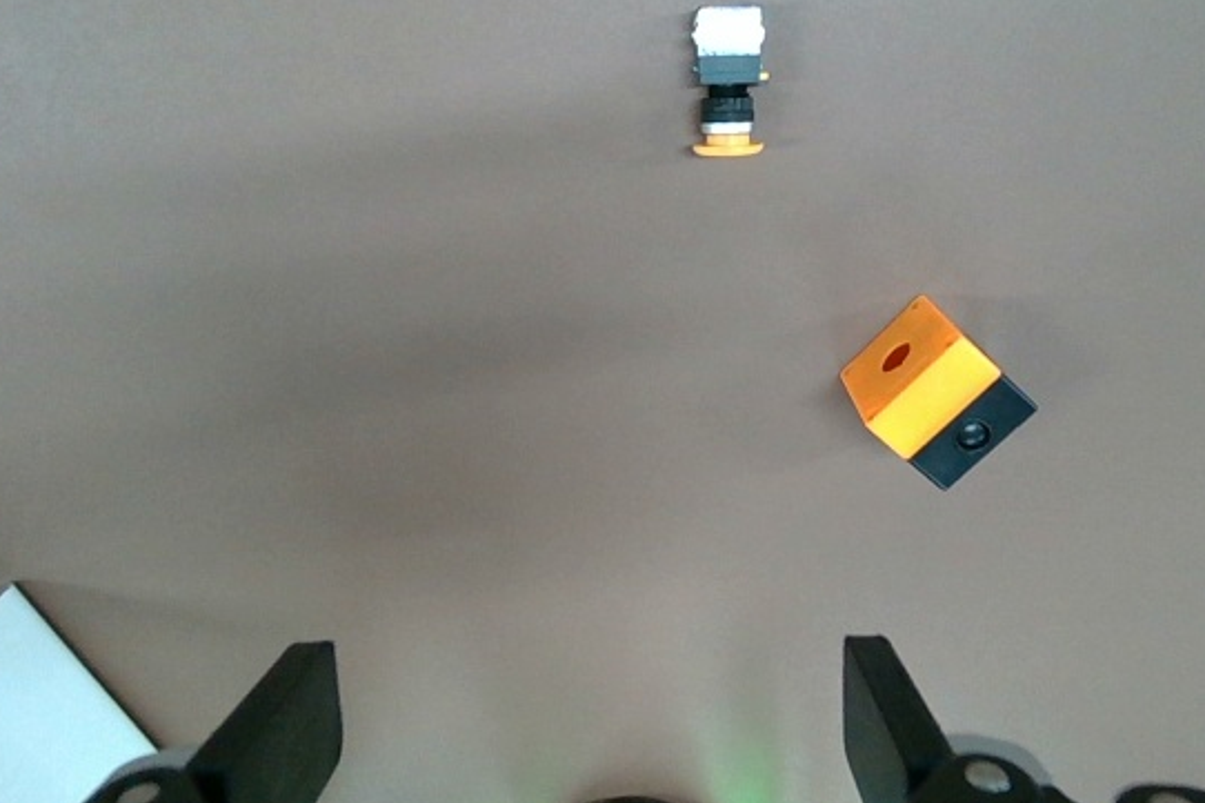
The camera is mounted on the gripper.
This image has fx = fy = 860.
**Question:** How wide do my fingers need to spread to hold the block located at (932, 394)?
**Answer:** 9.2 centimetres

